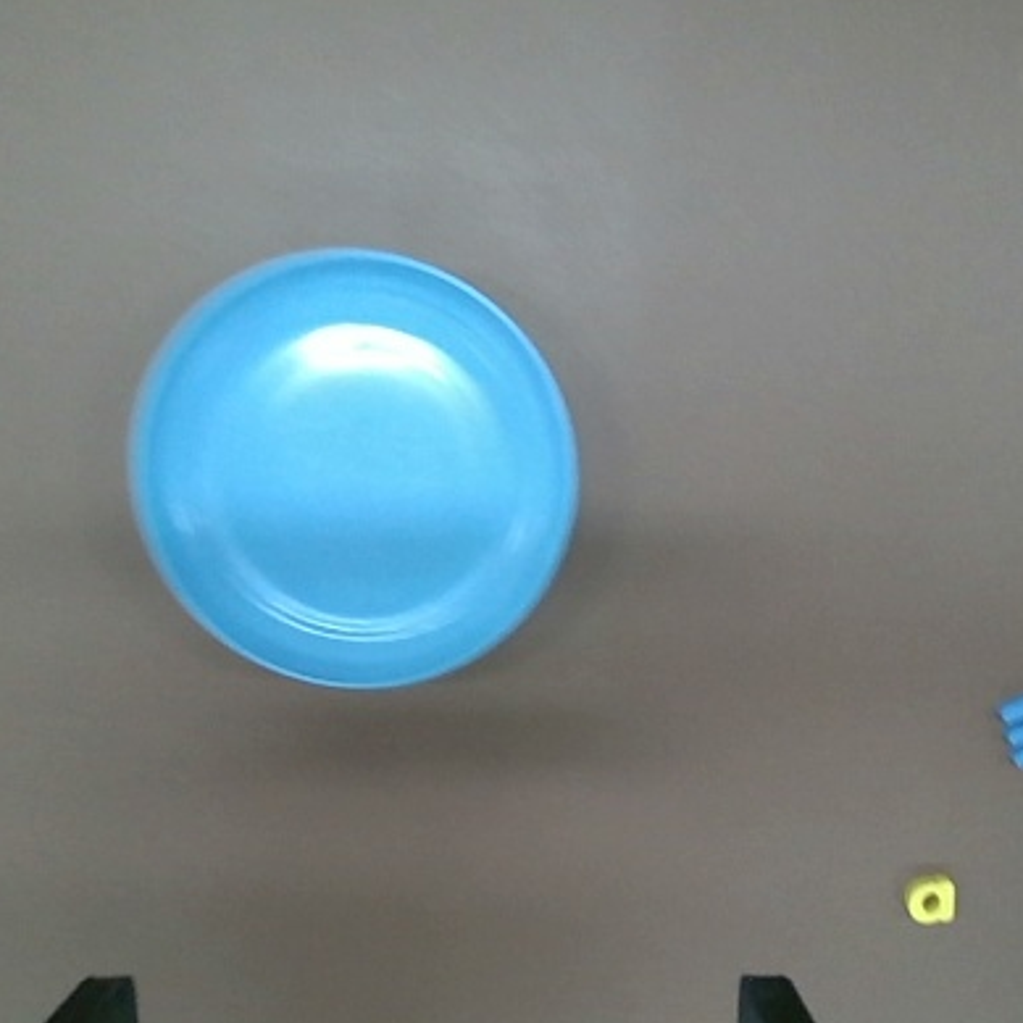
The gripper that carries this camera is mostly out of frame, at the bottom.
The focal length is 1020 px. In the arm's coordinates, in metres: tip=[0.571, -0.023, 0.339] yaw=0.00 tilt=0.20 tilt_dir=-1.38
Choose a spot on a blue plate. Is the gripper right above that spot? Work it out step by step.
Blue plate: at (353, 464)
Where the gripper would land: (456, 551)
Offset right in the picture: about -0.046 m
Offset up in the picture: about 0.043 m
Picture right, in the arm's axes = (cos(yaw), sin(yaw)) = (cos(0.00), sin(0.00)) = (1.000, 0.000)
Picture up, in the arm's axes = (-sin(yaw), cos(yaw)) = (0.000, 1.000)
Move = offset right * picture right + offset up * picture up = -0.046 * (1.000, 0.000) + 0.043 * (0.000, 1.000) = (-0.046, 0.043) m
New position = tip + move = (0.571, -0.023) + (-0.046, 0.043) = (0.525, 0.020) m
Length of the move = sqrt((-0.046)^2 + 0.043^2) = 0.063 m
Lined up (within 0.02 m)? 0.063 >= 0.02, so no
